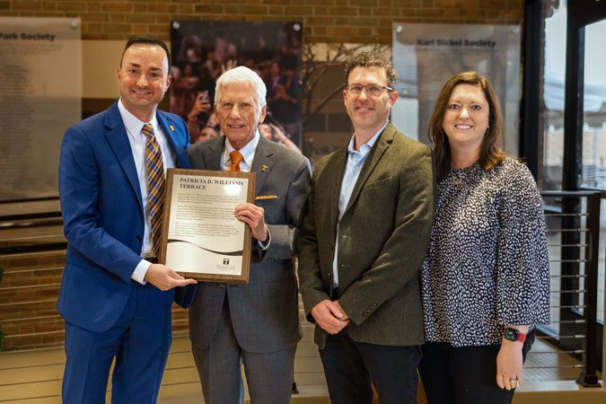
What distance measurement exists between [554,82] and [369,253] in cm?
367

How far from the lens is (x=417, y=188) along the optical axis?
235 cm

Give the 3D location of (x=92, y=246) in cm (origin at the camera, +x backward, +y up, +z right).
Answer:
(-237, -16, -74)

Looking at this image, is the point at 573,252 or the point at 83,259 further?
the point at 573,252

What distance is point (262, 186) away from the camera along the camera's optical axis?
2.48 meters

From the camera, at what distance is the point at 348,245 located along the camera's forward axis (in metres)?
2.40

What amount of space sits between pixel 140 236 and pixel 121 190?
18 centimetres

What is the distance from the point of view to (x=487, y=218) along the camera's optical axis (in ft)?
7.46

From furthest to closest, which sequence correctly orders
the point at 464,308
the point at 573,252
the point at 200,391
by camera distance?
the point at 573,252 > the point at 200,391 > the point at 464,308

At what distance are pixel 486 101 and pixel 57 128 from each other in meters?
3.73

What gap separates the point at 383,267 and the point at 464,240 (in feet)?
0.92

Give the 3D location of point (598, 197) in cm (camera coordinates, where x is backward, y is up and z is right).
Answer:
(-400, 3, 170)

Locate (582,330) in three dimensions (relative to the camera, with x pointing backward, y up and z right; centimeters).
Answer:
(-492, -92, 199)

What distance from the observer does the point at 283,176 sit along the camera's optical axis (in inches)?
98.8

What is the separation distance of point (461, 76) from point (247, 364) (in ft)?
4.21

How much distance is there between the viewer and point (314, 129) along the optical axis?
17.8 feet

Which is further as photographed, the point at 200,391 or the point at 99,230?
the point at 200,391

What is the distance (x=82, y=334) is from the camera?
96.5 inches

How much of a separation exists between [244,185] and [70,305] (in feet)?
2.53

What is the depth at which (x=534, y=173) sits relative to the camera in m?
5.61

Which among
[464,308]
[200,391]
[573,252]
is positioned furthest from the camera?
[573,252]

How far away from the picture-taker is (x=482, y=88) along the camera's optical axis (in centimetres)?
237
